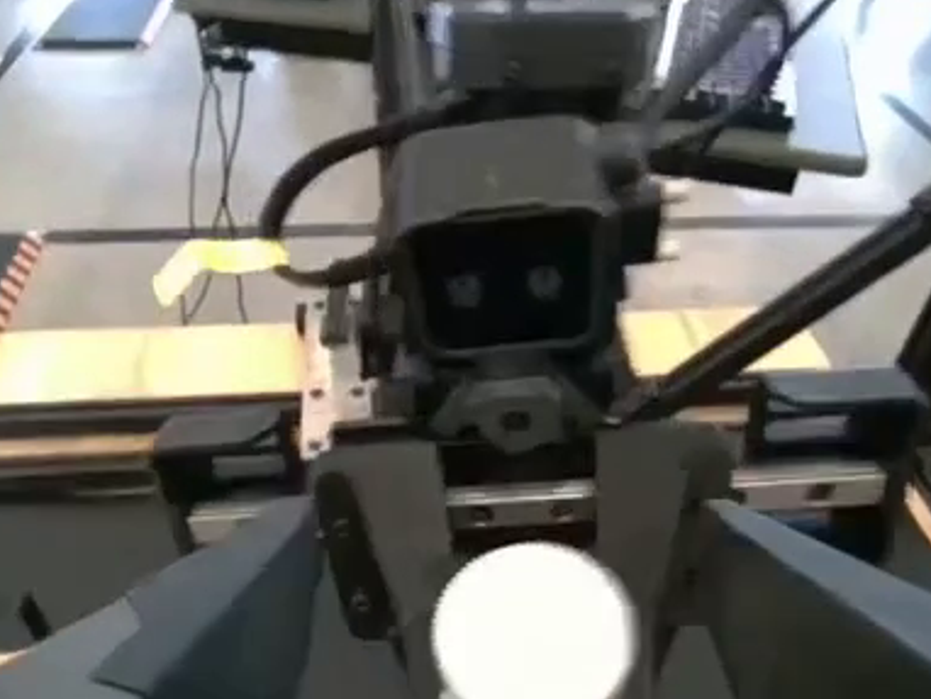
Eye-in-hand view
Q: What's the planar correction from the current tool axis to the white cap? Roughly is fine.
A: 3 millimeters to the right, then 8 millimeters down.
